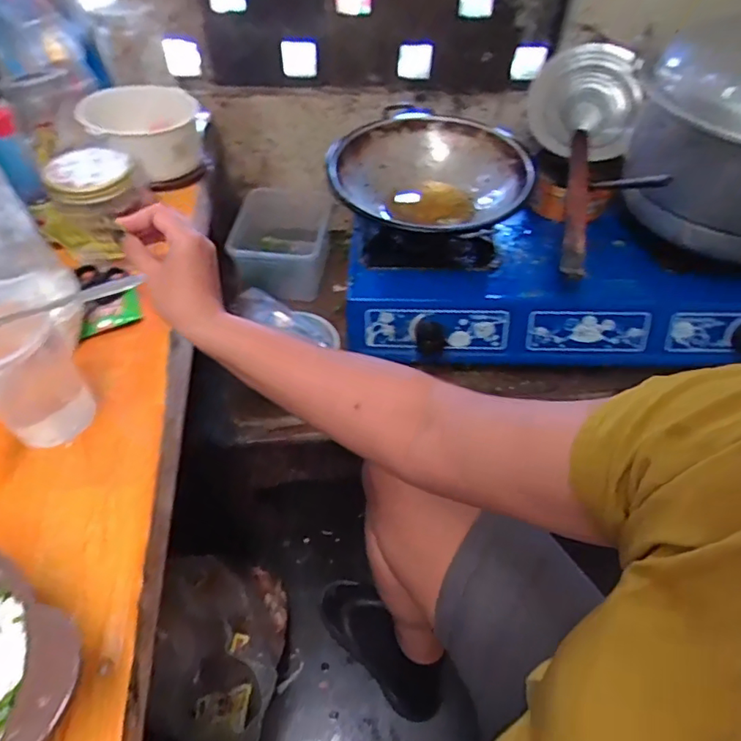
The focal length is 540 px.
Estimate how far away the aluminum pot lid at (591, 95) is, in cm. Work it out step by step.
Edge pixels: (591, 42), (591, 162)
Actual size ≈ 19.8 cm
Size in pixels = 162 - 42 = 120 px
Depth = focal length * actual size / size in pixels = 540 * 19.8 / 120 = 89.1 cm
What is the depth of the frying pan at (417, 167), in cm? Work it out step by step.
Edge pixels: (325, 158), (533, 185)
Actual size ≈ 33.1 cm
Size in pixels = sqrt((533 - 325)^2 + (185 - 158)^2) = 210 px
Depth = focal length * actual size / size in pixels = 540 * 33.1 / 210 = 85.1 cm
